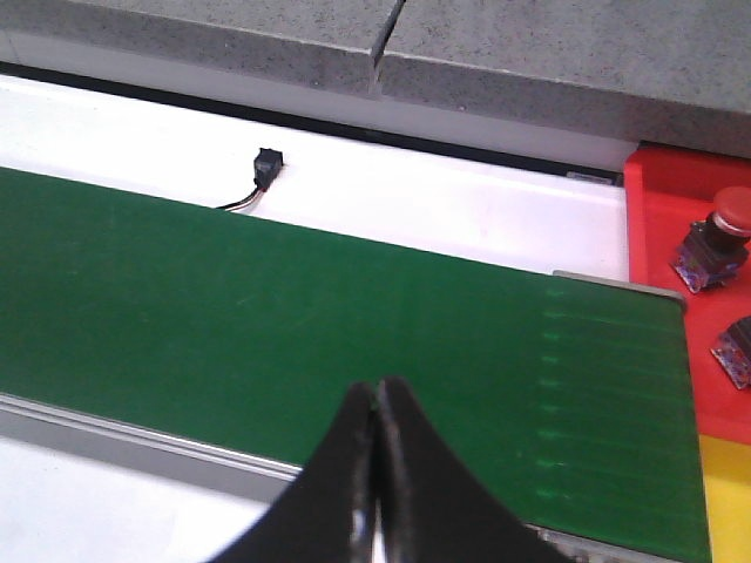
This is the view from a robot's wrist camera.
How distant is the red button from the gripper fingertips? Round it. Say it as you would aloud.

Thirty-six centimetres

